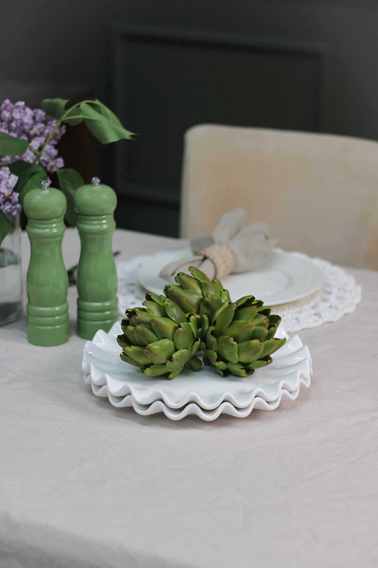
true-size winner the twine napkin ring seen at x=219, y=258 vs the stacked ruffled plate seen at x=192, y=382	stacked ruffled plate
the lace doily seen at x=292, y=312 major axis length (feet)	1
